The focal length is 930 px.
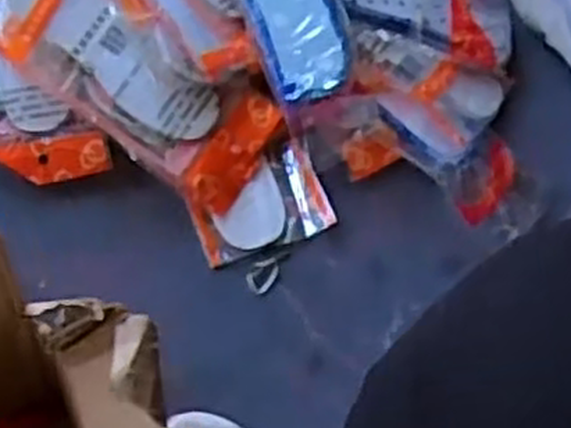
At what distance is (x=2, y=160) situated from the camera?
2.058ft

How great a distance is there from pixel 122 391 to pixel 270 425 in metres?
0.244

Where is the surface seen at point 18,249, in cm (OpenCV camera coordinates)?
(-17.7, 2.3, 60.4)

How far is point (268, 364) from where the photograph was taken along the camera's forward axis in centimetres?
60.8

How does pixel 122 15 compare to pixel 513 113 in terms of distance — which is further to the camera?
pixel 513 113

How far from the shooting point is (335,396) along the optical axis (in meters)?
0.604

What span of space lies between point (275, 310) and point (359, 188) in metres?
0.106

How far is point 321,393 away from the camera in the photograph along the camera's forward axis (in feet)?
1.976

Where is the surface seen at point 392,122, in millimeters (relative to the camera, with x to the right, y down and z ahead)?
(71, -61, 666)

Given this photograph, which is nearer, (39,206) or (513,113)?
(39,206)

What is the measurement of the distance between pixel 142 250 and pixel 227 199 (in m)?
0.068

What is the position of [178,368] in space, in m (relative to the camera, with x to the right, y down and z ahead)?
(-0.068, 0.099, 0.589)

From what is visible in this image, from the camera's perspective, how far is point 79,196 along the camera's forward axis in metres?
0.632

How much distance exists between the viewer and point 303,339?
622 millimetres

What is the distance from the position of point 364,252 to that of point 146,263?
149 mm

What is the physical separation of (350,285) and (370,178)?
0.079 metres

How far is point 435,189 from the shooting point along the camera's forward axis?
67.0 centimetres

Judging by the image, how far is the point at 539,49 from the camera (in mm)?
741

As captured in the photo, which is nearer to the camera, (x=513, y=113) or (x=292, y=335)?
(x=292, y=335)

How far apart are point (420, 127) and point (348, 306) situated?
0.135 metres

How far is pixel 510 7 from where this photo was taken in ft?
2.478
